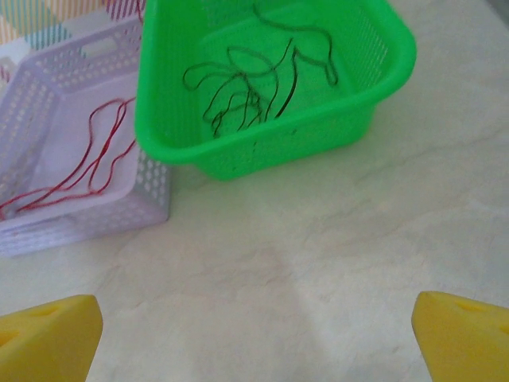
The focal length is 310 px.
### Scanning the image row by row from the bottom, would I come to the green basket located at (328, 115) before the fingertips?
nope

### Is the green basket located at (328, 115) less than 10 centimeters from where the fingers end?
nope

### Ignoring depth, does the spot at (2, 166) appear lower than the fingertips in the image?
nope

